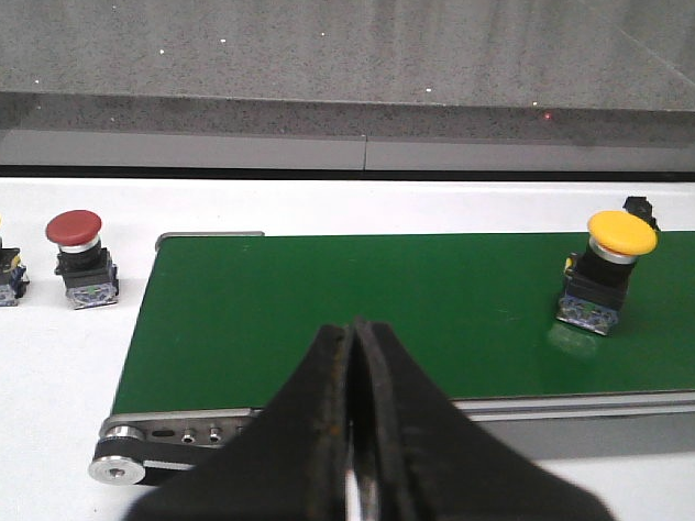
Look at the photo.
Depth check: is point (474, 340) in front of point (414, 89) from the camera's point of view? Return JSON.
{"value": true}
In this photo, does point (393, 231) lie less than 30 centimetres from the point the shot was taken from? Return JSON.
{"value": false}
Tell me the distance from the camera to point (198, 119). Report lengths in cm. Return JSON.
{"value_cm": 54.4}
